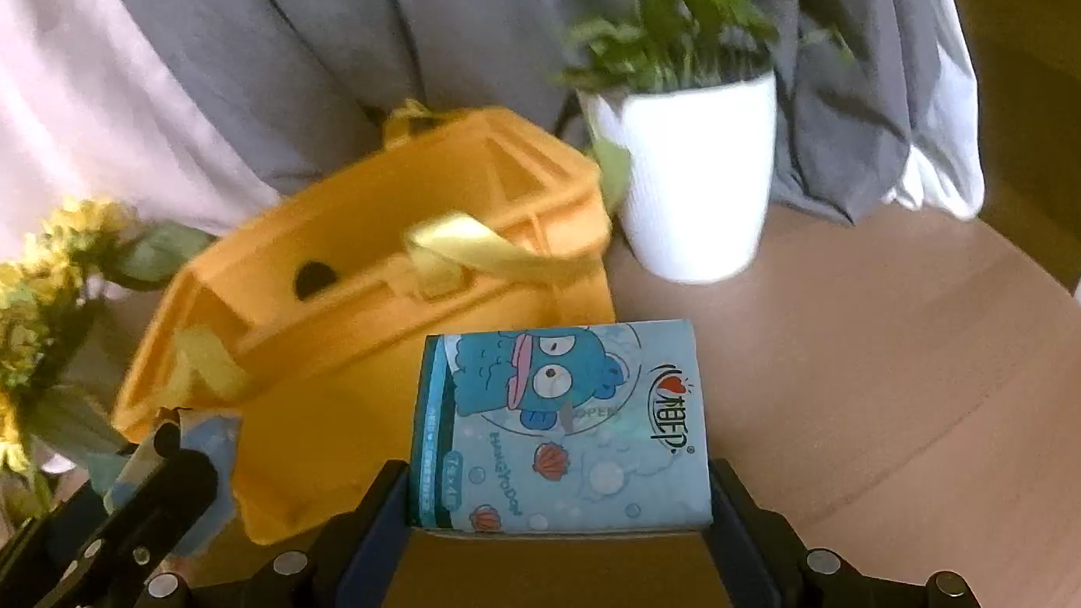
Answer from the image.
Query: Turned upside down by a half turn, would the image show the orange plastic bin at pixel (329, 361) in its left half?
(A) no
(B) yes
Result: A
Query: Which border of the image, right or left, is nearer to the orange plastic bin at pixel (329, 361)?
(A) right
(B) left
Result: B
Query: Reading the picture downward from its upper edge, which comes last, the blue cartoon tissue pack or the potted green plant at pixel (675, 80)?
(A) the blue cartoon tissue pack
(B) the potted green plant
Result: A
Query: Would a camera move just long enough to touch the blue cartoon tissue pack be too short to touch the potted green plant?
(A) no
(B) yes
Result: B
